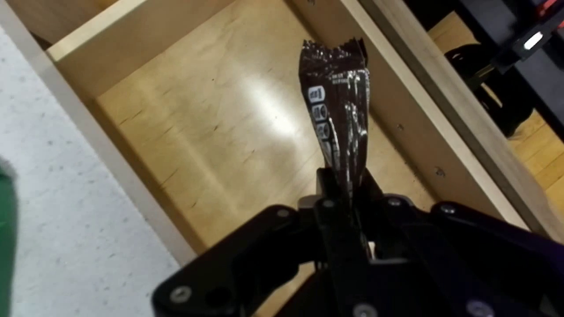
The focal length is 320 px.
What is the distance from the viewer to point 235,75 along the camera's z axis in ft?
1.181

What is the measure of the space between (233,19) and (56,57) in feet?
0.586

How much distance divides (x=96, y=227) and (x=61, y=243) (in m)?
0.022

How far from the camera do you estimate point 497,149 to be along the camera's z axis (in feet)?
0.860

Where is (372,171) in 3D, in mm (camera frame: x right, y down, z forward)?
(99, 19, 364)

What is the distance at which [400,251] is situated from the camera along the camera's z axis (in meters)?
0.104

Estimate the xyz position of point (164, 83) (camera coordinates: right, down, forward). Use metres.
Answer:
(-0.133, -0.078, 0.355)

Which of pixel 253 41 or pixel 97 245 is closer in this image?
pixel 97 245

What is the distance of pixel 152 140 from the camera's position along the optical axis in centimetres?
35.1

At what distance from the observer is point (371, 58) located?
29.5cm

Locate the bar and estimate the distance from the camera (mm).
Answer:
(346, 101), 145 mm

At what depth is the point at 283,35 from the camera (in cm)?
36.5

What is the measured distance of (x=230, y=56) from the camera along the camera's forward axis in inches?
14.20

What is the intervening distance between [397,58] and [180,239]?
8.94 inches

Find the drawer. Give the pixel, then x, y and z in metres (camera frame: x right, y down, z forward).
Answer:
(198,101), at (-0.096, -0.060, 0.356)

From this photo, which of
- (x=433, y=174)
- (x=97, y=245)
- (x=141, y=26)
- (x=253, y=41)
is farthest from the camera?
(x=253, y=41)

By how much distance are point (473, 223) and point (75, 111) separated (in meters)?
0.232

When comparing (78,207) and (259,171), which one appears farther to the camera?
(259,171)

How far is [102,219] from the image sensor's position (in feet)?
0.644
